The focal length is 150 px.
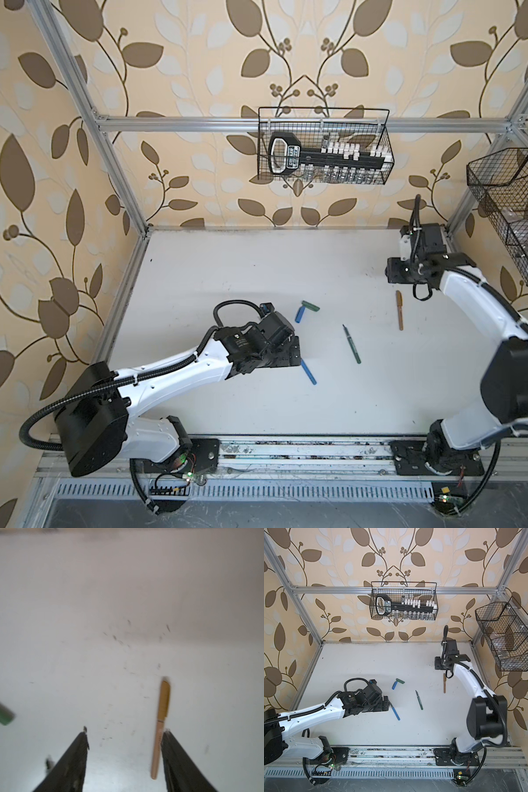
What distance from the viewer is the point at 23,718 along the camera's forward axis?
0.250 meters

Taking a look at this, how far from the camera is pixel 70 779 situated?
7.1 cm

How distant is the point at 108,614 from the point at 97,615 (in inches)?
0.82

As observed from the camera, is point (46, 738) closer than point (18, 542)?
Yes

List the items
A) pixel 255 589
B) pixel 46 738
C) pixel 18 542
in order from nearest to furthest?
pixel 46 738, pixel 255 589, pixel 18 542

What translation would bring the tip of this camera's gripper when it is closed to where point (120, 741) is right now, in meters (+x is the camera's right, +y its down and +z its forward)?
(-0.014, 0.077, 0.151)

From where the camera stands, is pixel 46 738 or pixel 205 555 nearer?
pixel 46 738

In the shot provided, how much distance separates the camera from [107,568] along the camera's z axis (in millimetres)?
293

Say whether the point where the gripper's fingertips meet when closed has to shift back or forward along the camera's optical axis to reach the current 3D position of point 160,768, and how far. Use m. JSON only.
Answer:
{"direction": "back", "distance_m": 0.024}

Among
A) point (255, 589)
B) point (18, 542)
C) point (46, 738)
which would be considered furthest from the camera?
point (18, 542)

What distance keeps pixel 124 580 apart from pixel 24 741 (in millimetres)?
328

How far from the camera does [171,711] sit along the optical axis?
25.3 centimetres

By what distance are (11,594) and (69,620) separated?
0.139m

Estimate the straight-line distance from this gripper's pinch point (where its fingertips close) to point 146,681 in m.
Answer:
0.168

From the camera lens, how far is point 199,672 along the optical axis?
26.2 cm

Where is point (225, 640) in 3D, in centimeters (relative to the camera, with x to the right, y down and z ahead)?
(16.5, -3.3, 27.0)

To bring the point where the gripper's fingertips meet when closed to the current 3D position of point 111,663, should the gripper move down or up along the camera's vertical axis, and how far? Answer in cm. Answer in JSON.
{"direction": "up", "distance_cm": 4.2}

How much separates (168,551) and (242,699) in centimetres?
29.2

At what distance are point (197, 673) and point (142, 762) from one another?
0.164 m

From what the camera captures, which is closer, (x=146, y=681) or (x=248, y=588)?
(x=146, y=681)

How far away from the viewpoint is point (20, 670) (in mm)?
263

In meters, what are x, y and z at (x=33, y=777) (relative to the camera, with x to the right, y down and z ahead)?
(-0.163, 0.180, 0.238)

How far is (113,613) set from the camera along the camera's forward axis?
0.913 ft

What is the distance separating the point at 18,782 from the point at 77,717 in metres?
0.135

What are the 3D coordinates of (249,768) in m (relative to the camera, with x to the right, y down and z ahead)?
(0.180, 0.157, 0.241)

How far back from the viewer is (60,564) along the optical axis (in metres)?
0.295

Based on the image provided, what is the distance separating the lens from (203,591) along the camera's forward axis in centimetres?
28.5
